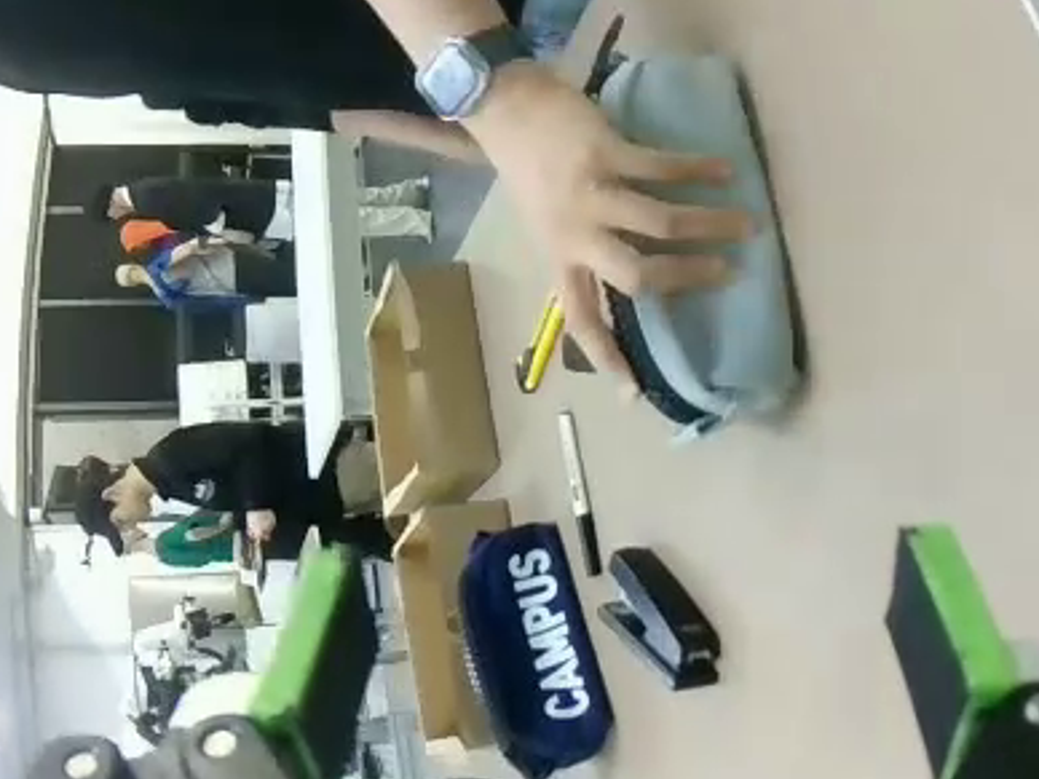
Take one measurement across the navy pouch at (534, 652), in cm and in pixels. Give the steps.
True size ≈ 9.8 cm
Edges: (473, 670), (587, 637)
Size in pixels = √((587 - 473)² + (670 - 637)²) = 119 px
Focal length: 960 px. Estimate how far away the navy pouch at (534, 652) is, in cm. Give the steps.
Distance from the camera = focal length · true size / size in pixels = 960 · 9.8 / 119 = 79.1 cm
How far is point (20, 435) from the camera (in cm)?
520.6
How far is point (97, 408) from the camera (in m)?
5.532
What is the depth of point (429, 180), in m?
4.899
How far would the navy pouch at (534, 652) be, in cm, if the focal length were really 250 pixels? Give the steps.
Distance from the camera = focal length · true size / size in pixels = 250 · 9.8 / 119 = 20.6 cm
